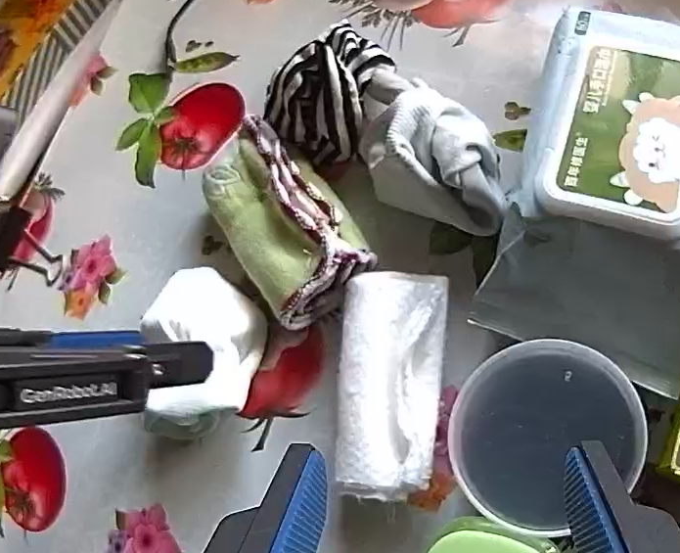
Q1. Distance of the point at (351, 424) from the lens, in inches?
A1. 10.1 inches

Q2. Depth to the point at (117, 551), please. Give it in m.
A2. 0.301 meters

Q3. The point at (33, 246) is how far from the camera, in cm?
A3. 40.9 centimeters

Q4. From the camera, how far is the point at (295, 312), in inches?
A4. 11.5 inches

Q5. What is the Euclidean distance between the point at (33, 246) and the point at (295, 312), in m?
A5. 0.243 meters

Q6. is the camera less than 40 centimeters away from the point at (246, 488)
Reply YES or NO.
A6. YES

